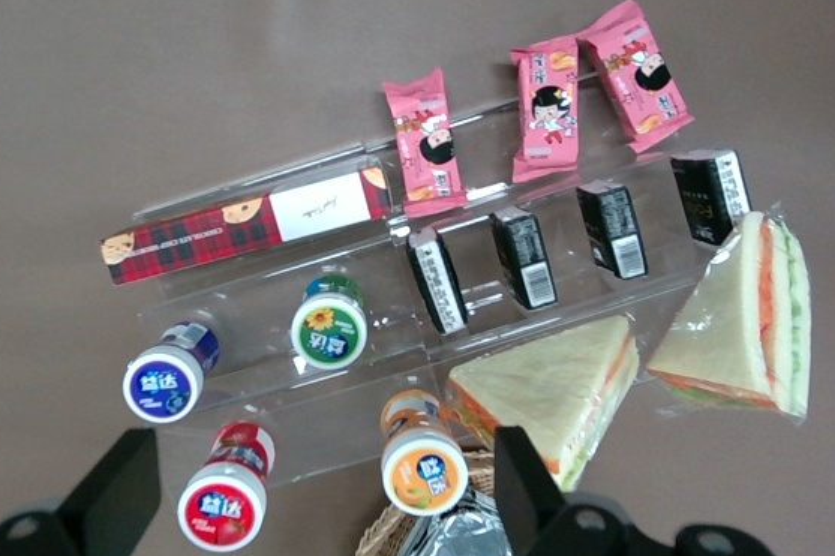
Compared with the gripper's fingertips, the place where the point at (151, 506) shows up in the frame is lower.
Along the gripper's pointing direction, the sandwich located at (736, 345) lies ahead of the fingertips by 20.5 centimetres.
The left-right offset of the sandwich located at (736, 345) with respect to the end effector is 24.2 centimetres right.
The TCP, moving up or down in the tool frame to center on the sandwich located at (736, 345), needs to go 4.3 centimetres down.
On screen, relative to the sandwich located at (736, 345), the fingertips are lower.
